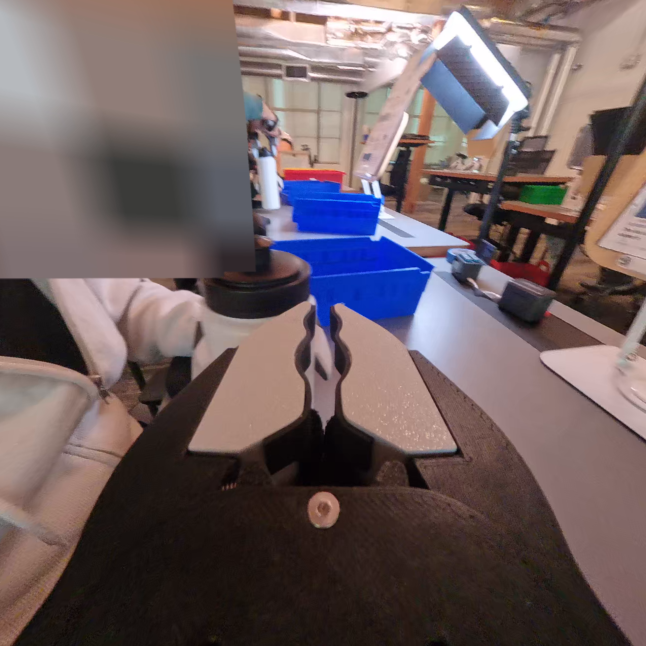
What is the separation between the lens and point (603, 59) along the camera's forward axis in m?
3.705

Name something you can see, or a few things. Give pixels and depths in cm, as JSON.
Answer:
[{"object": "grey table", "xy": [489, 402], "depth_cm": 34.7}]

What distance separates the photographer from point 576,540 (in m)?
0.223

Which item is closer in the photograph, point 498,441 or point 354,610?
point 354,610

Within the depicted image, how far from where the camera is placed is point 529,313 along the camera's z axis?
0.504m

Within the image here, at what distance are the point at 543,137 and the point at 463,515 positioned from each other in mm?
4114

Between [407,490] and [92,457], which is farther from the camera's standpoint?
[92,457]

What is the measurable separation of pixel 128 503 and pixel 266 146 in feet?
4.164

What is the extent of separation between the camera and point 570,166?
7.736 feet

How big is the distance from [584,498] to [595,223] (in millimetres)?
361

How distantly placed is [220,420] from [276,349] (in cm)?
3.2

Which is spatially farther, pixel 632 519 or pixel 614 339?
pixel 614 339

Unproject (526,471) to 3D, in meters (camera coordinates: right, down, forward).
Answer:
(0.046, 0.034, 0.061)

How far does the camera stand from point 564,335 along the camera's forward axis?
48.3cm

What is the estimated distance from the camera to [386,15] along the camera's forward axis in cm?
360.8

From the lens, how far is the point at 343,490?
53mm

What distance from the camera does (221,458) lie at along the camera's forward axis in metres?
0.063

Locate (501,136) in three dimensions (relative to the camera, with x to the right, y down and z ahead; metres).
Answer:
(1.862, -1.946, 2.822)
